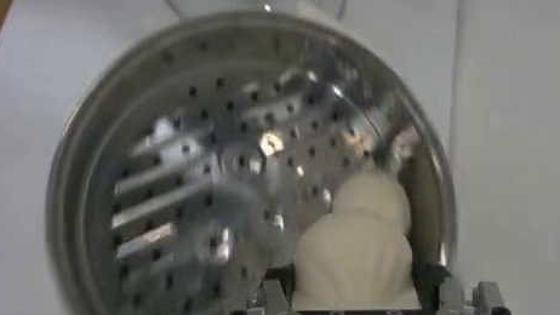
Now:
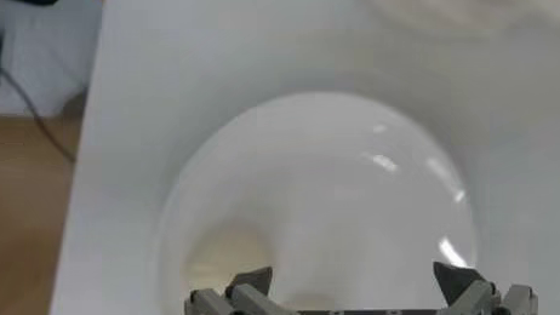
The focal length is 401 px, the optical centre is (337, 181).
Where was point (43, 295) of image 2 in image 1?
out of view
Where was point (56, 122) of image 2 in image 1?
out of view
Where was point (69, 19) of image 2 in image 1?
out of view
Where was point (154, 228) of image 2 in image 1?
out of view
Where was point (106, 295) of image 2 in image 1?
out of view
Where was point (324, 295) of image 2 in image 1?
out of view
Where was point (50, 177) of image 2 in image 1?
out of view
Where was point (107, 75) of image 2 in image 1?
out of view
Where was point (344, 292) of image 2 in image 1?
out of view
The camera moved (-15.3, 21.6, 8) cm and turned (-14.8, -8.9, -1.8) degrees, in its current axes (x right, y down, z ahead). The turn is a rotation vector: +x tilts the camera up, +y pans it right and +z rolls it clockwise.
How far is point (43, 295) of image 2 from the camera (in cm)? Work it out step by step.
In image 1: out of view, so can't triangulate
Depth by eye ≈ 105.7 cm
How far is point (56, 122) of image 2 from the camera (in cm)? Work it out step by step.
In image 1: out of view, so can't triangulate
Depth by eye ≈ 101.3 cm
